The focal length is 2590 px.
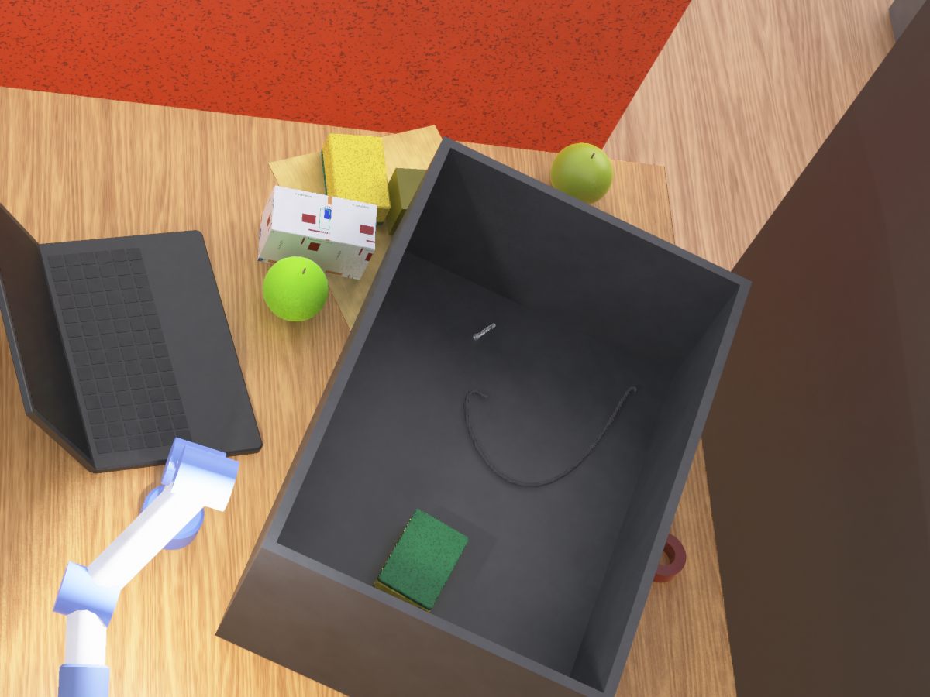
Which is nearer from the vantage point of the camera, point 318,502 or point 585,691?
point 585,691

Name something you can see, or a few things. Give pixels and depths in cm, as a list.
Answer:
- sponge [421,561]: 292.1 cm

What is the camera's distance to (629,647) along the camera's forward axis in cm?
273.3

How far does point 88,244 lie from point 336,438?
0.371 metres

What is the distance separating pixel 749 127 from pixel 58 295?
168.8cm

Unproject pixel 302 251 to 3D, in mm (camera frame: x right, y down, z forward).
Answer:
(-194, -116, 3090)

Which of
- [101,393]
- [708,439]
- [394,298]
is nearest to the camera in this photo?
[101,393]

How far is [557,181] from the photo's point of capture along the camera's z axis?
10.700 feet

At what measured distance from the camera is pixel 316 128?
3240mm

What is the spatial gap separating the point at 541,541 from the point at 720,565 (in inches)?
24.43

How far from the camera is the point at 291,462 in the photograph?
2983mm

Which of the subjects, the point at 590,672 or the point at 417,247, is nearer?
the point at 590,672

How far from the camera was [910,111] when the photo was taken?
123.98 inches

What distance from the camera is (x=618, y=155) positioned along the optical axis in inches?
166.57

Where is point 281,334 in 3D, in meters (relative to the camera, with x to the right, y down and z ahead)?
(-0.218, -0.017, 3.068)

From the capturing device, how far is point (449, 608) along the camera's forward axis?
2942mm

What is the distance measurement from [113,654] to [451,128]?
1.074m

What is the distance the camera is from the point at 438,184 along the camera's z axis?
3.062m
